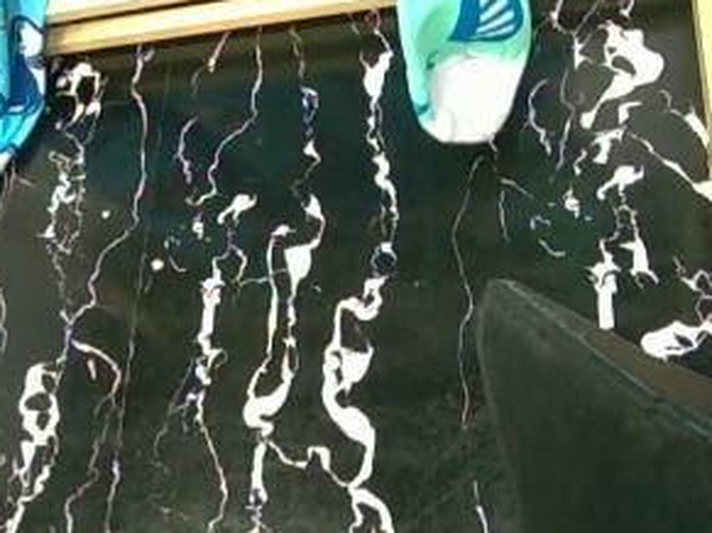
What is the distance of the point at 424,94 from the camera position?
1.303ft

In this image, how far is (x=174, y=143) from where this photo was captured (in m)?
0.53

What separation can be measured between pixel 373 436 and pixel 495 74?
0.564 ft

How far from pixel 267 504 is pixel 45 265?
0.19 meters

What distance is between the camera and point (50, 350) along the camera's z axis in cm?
51.0

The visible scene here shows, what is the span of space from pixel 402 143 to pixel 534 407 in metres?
0.37

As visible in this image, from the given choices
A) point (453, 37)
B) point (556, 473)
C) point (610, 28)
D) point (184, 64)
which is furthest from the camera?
point (184, 64)

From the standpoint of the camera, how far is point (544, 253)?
457 millimetres

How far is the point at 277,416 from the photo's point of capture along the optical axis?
0.47 meters

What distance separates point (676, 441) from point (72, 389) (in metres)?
0.45

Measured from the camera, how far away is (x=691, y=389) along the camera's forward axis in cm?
10.6

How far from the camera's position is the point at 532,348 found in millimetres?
132

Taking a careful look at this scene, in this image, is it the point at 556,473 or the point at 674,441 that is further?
the point at 556,473

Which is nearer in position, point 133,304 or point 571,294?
point 571,294

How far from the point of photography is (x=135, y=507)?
0.47m

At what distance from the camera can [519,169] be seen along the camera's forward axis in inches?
18.67

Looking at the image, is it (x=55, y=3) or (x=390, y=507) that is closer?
(x=390, y=507)

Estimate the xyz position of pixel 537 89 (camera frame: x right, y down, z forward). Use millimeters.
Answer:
(88, -88, 486)

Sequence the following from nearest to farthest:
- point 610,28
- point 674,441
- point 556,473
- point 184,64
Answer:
point 674,441
point 556,473
point 610,28
point 184,64

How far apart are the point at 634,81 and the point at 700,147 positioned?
0.04 metres

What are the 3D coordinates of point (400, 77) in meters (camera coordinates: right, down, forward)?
(0.023, -0.100, 0.509)

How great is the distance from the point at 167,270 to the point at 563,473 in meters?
0.41

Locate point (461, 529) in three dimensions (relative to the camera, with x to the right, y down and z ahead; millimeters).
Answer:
(43, 111, 427)
